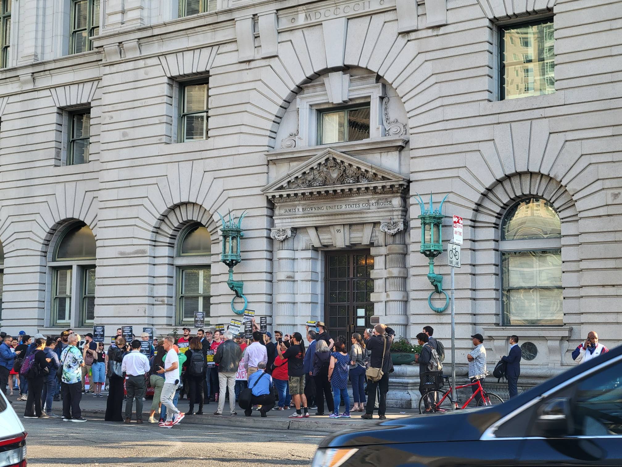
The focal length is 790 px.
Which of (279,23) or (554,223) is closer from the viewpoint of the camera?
(554,223)

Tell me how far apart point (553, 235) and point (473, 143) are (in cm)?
334

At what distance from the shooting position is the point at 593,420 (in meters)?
4.48

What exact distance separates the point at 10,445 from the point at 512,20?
19549mm

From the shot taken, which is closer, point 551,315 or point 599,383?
point 599,383

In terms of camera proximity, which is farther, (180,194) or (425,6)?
(180,194)

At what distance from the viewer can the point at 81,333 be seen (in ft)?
96.5

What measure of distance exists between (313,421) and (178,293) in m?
12.2

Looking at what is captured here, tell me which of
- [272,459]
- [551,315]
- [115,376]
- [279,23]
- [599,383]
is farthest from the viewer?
[279,23]

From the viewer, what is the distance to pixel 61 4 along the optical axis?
1251 inches

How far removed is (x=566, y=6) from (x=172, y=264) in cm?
1519

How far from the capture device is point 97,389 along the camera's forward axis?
2508cm

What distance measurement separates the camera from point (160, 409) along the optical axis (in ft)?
57.6

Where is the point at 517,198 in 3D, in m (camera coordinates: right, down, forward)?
(5.68, -0.96, 21.81)

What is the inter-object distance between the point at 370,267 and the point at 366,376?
6839mm

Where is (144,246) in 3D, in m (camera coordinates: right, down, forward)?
(-5.84, 0.44, 27.70)

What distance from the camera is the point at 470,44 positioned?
2234cm

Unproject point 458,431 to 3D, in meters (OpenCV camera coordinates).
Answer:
(0.90, 1.20, 4.79)

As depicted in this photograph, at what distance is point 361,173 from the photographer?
926 inches

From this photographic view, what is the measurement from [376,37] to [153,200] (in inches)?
382

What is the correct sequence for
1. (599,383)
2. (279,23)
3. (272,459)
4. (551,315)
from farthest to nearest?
(279,23) > (551,315) > (272,459) > (599,383)

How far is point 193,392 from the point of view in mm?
18594

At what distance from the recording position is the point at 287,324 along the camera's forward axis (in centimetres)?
2459
